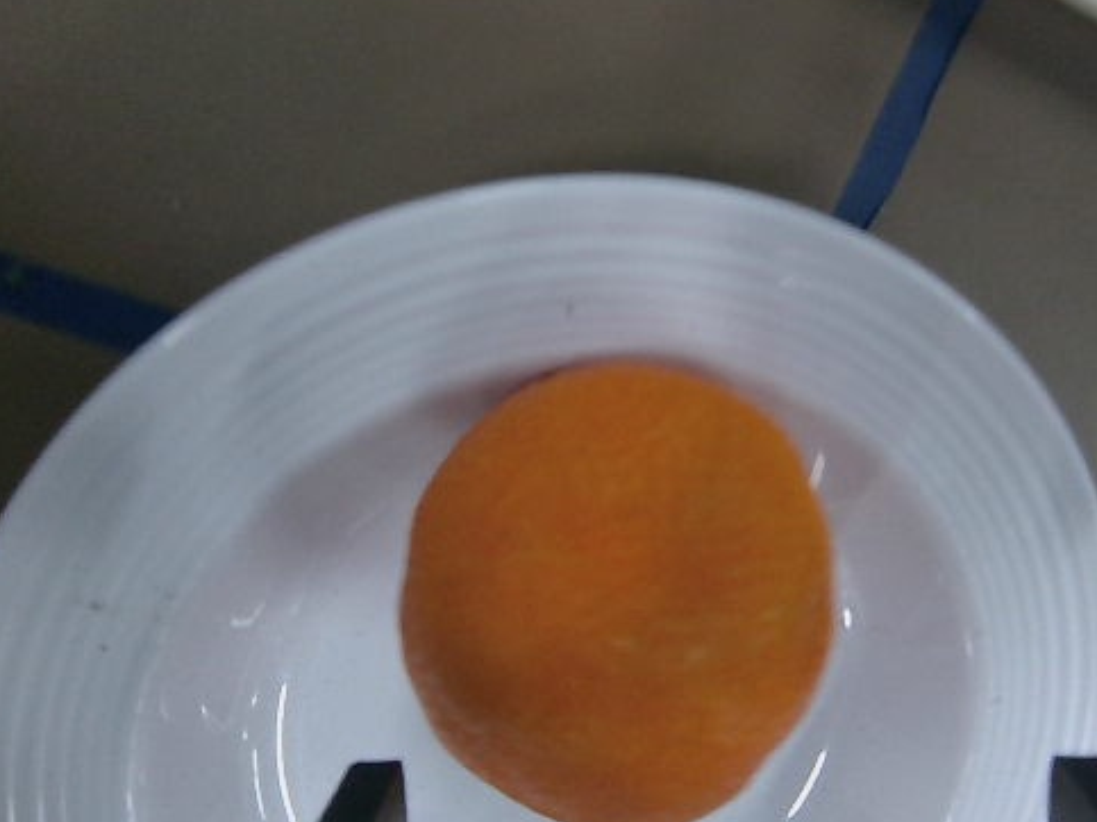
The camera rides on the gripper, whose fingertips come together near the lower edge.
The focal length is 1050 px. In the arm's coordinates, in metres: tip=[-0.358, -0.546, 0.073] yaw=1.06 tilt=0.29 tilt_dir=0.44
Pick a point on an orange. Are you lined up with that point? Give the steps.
Orange: pixel (616, 591)
Going straight down, the gripper lands at: (683, 721)
Offset right in the picture ≈ -0.010 m
Offset up in the picture ≈ 0.023 m
Picture right, in the arm's axes = (cos(yaw), sin(yaw)) = (cos(1.06), sin(1.06)) = (0.489, 0.872)
Picture up, in the arm's axes = (-sin(yaw), cos(yaw)) = (-0.872, 0.489)
Move = offset right × picture right + offset up × picture up = -0.010 × (0.489, 0.872) + 0.023 × (-0.872, 0.489) = (-0.025, 0.003) m
New position = tip + move = (-0.358, -0.546) + (-0.025, 0.003) = (-0.383, -0.543) m
Length of the move = √((-0.025)² + 0.003²) = 0.025 m
Lined up (within 0.02 m)? 0.025 ≥ 0.02, so no
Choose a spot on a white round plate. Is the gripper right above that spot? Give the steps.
White round plate: pixel (171, 664)
Going straight down, the gripper lands at: (683, 721)
Offset right in the picture ≈ -0.086 m
Offset up in the picture ≈ 0.004 m
Picture right, in the arm's axes = (cos(yaw), sin(yaw)) = (cos(1.06), sin(1.06)) = (0.489, 0.872)
Picture up, in the arm's axes = (-sin(yaw), cos(yaw)) = (-0.872, 0.489)
Move = offset right × picture right + offset up × picture up = -0.086 × (0.489, 0.872) + 0.004 × (-0.872, 0.489) = (-0.046, -0.073) m
New position = tip + move = (-0.358, -0.546) + (-0.046, -0.073) = (-0.404, -0.619) m
Length of the move = √((-0.046)² + (-0.073)²) = 0.086 m
Lined up (within 0.02 m)? 0.086 ≥ 0.02, so no
